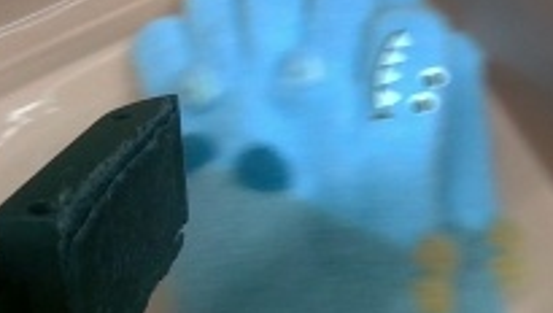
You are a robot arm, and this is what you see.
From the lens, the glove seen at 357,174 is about 6 inches away.
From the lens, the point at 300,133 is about 6 inches away.
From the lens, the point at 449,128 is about 6 inches away.
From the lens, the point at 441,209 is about 6 inches away.
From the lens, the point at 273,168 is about 6 inches away.
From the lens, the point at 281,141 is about 6 inches away.
